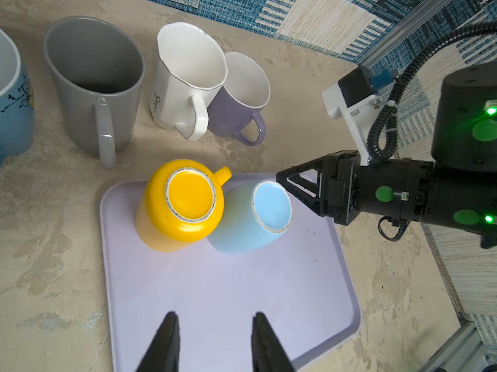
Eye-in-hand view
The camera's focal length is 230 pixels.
Q: A rangefinder aimed at the yellow mug near 178,216 accidentally measured the lilac mug near 237,104 instead. Is the resulting reading for the yellow mug near 178,216 too high or too low? Format: JSON
A: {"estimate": "too high"}
Q: Suppose the yellow mug near 178,216 is moved to where the light-blue ceramic mug near 257,212 now sits. Which way does it go in the image, left or right? Format: JSON
A: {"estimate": "right"}
Q: Of the light-blue ceramic mug near 257,212 and the yellow mug near 178,216, how many sit further left in the photo than the yellow mug near 178,216: one or none? Format: JSON
A: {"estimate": "none"}
